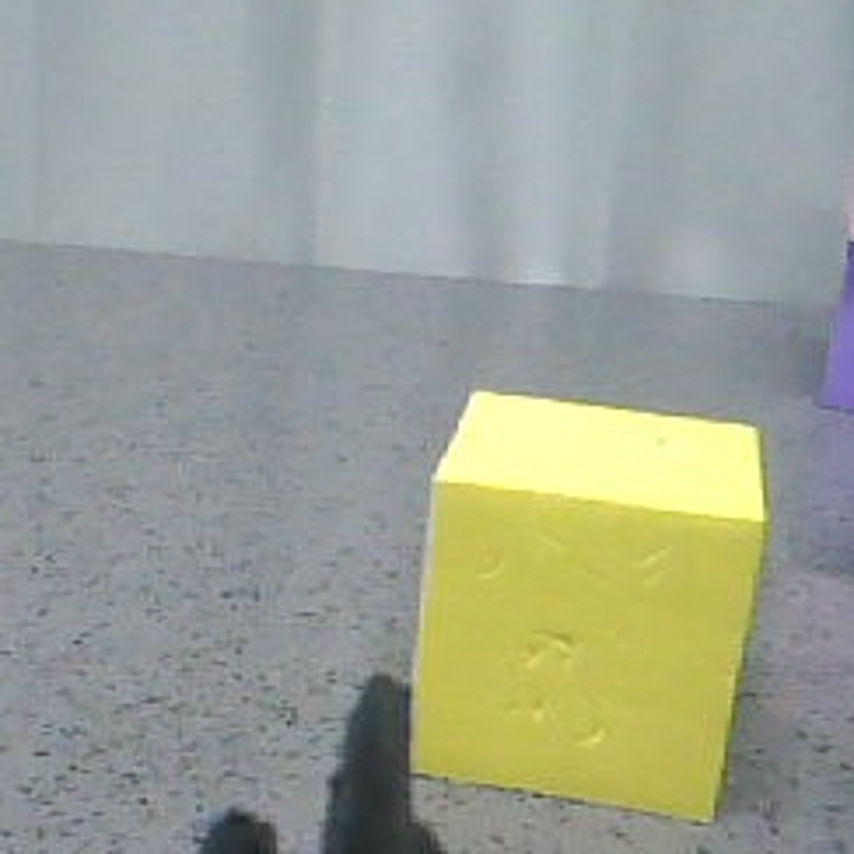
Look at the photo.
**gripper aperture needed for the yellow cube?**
Roughly 0.059 metres.

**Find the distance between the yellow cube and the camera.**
0.310 metres from the camera.

